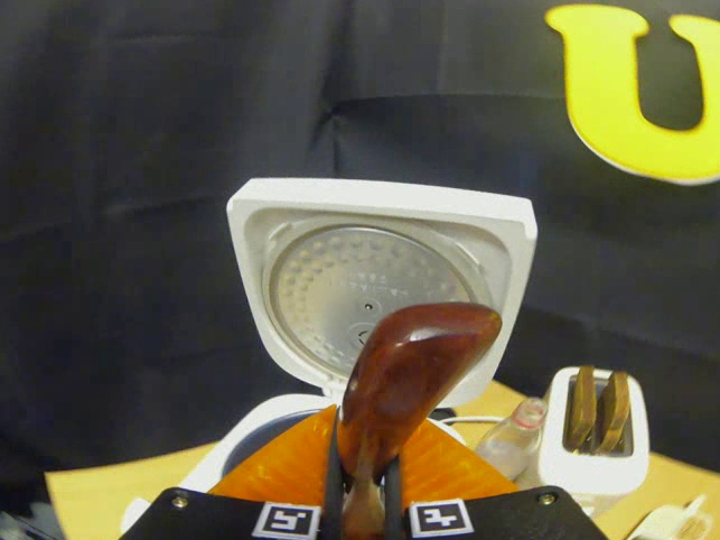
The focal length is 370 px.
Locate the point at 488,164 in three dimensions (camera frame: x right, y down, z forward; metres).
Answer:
(0.216, -0.199, 0.552)

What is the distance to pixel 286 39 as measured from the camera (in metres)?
0.66

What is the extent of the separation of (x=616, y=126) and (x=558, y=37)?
193 millimetres

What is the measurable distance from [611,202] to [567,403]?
1.081 ft

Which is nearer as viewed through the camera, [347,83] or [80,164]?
[80,164]

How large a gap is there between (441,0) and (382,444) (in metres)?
0.78

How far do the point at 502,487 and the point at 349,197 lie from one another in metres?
0.19

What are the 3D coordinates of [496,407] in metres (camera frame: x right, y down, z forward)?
(0.242, 0.279, 0.568)

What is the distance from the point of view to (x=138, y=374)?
757 millimetres

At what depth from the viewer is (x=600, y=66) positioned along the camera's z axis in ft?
1.15

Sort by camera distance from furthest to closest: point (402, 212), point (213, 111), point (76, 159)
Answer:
point (213, 111) > point (76, 159) > point (402, 212)

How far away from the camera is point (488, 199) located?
212mm

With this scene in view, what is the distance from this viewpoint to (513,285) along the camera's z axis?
209 millimetres

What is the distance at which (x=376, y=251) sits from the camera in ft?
0.77

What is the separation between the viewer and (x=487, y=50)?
48.4cm

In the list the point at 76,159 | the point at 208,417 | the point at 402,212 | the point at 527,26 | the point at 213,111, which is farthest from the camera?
the point at 208,417

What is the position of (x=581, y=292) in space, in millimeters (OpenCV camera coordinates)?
(350, 44, 491)

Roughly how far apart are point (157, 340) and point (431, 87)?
0.87 m

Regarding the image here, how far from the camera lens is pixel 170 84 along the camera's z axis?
0.56m

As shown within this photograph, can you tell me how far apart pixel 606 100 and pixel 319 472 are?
56.8cm

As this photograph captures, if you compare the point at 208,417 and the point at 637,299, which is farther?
the point at 208,417

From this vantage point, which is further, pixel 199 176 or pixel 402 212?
pixel 199 176

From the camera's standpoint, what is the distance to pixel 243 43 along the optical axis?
0.61 metres
